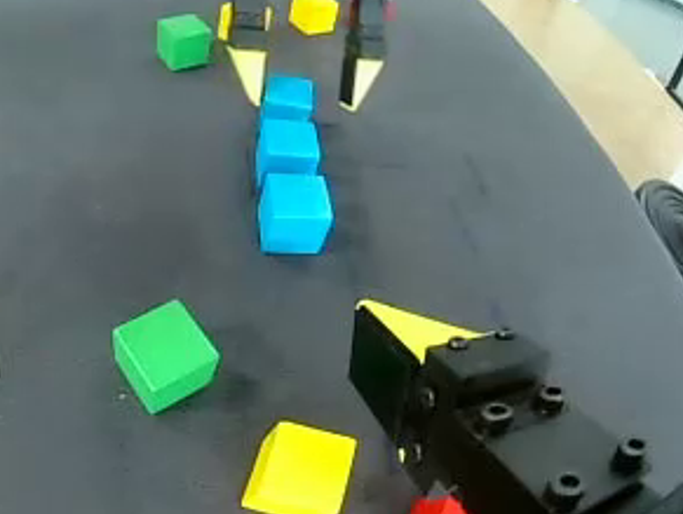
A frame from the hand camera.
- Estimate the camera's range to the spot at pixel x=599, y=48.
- 298.9 centimeters or so.
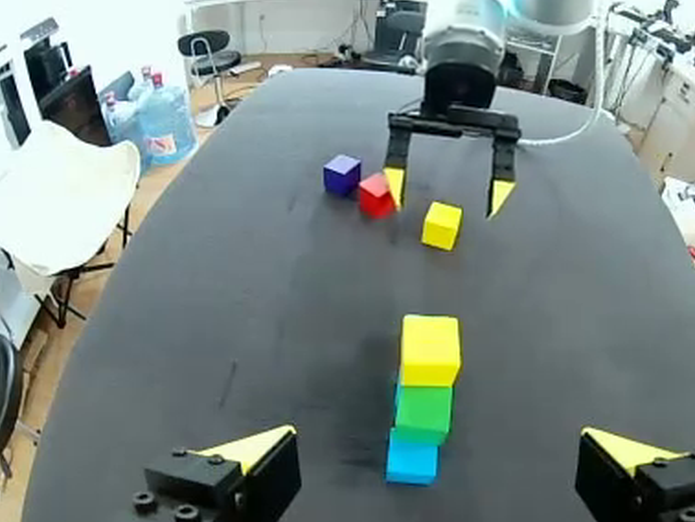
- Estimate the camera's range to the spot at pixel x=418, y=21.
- 183.3 centimeters or so.
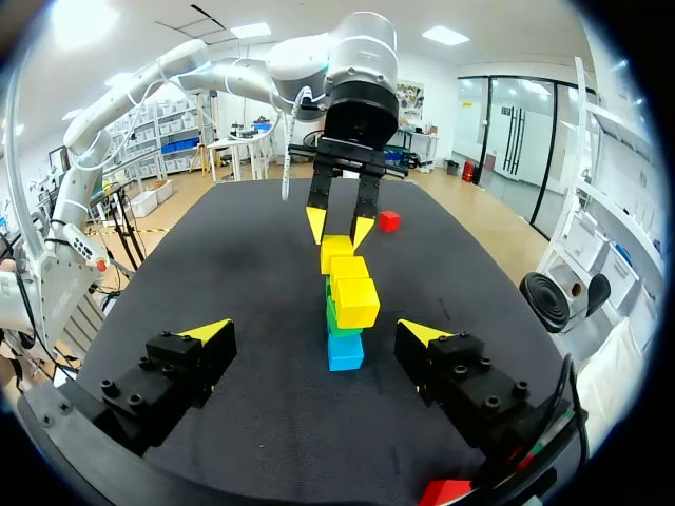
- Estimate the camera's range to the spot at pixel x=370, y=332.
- 23.6 centimeters or so.
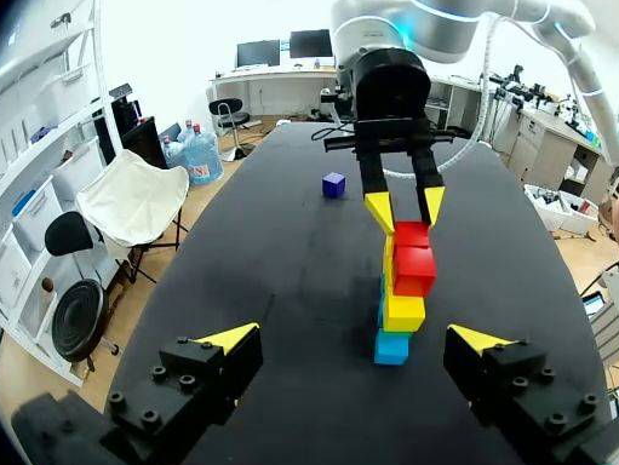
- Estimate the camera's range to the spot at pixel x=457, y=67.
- 207.4 centimeters or so.
